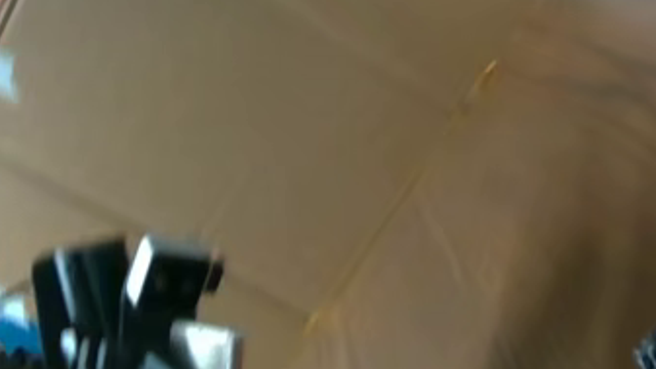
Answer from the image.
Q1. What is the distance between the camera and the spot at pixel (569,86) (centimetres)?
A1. About 66.5 centimetres.

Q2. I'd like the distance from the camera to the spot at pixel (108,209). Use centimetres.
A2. It's 90.4 centimetres away.

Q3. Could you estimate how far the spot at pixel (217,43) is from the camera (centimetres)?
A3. 81.6 centimetres.

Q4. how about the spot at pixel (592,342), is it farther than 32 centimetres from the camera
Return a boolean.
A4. true

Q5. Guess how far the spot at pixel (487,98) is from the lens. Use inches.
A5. It's about 32.8 inches away.

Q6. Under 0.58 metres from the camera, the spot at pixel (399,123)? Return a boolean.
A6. false

